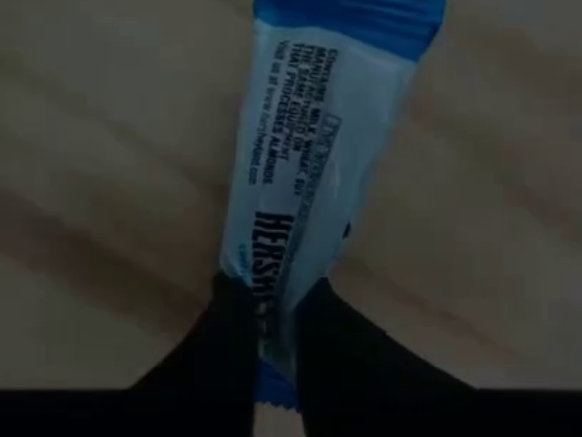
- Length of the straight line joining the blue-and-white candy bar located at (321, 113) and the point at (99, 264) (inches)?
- 2.6 inches
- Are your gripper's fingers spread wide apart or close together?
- They are close together, with only a narrow gap at their tips.
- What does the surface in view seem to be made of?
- It seems to be made of light wood with darker grain streaks.
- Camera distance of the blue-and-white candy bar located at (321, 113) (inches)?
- 3.7 inches
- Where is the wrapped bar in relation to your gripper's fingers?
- Its lower part is between the tips of your gripper's two dark fingers.
